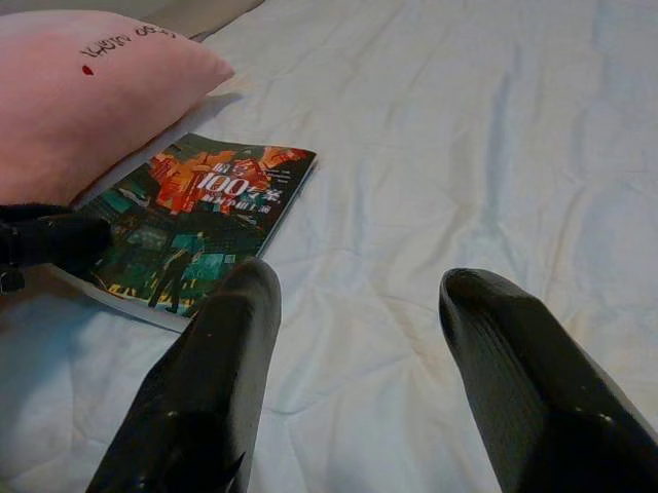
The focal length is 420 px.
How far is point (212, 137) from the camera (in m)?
0.473
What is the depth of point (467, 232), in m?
0.315
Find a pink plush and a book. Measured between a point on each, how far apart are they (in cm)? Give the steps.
Pink plush: pixel (95, 82), depth ≈ 36.2 cm
Book: pixel (202, 207), depth ≈ 34.9 cm
Offset in the image plane ≈ 14.7 cm
Depth offset = 36.2 - 34.9 = 1.3 cm
Total distance = sqrt(offset in the image plane^2 + depth offset^2) = sqrt(14.7^2 + 1.3^2) = 14.8 cm
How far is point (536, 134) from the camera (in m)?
0.404
